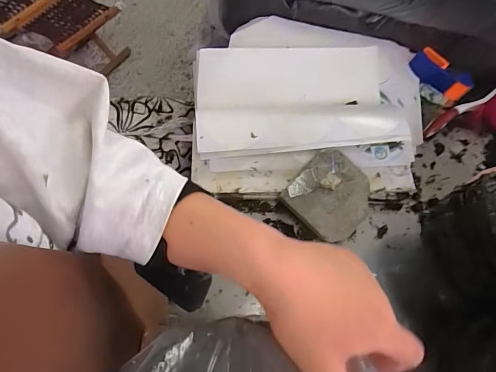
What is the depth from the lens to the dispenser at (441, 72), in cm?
88.8
